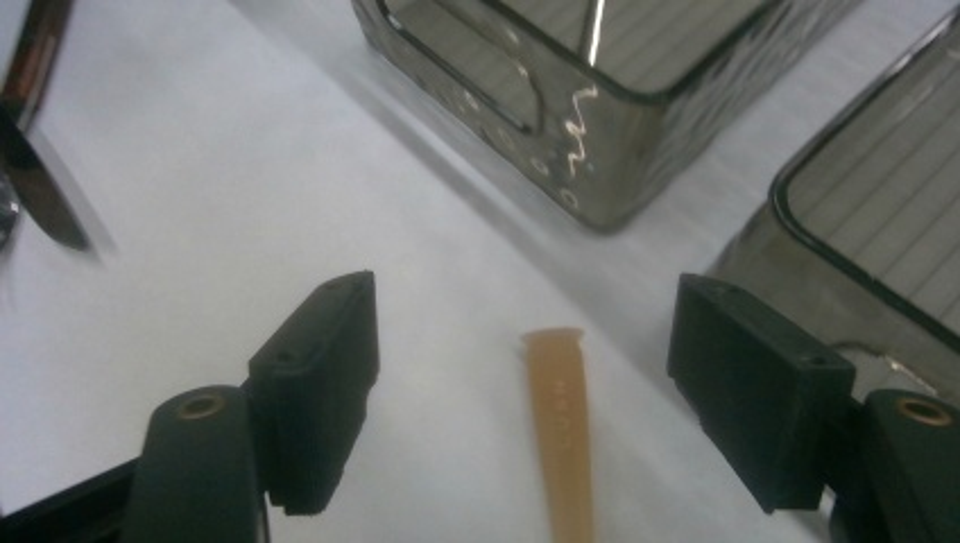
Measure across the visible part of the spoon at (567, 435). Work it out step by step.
True size ≈ 1.7 cm
Endpoints: (535, 439), (589, 433)
Apparent size = √((589 − 535)² + (439 − 433)²) = 54 px
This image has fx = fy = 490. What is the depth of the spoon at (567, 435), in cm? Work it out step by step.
Distance from the camera = focal length × true size ÷ apparent size = 490 × 1.7 ÷ 54 = 15.4 cm
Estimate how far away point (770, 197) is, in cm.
10.2
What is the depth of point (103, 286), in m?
0.196
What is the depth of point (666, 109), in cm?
11.6
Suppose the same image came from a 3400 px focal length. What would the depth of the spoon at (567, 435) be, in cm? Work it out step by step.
Distance from the camera = focal length × true size ÷ apparent size = 3400 × 1.7 ÷ 54 = 107.0 cm
